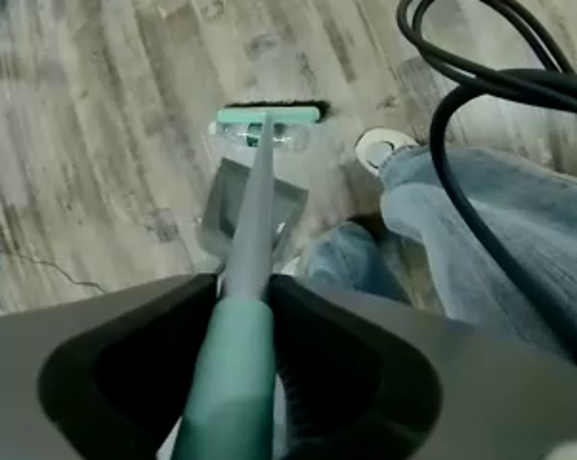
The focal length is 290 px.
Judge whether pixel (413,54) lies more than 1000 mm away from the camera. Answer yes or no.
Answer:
no
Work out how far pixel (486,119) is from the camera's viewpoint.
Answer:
584 mm
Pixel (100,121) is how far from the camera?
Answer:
846 mm
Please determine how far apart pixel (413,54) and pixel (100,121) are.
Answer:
1013 mm
